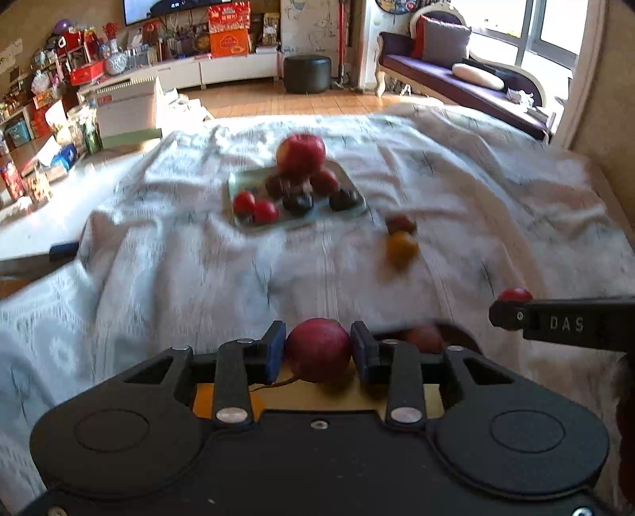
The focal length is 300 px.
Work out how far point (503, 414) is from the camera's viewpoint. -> 0.052 meters
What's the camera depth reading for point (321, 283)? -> 0.321 meters
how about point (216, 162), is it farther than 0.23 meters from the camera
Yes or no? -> yes
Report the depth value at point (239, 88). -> 2.241 meters
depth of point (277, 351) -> 0.115 meters
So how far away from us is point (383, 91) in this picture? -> 2.097 meters
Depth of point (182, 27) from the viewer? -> 2.130 meters
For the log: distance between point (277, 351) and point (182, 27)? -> 3.483 meters
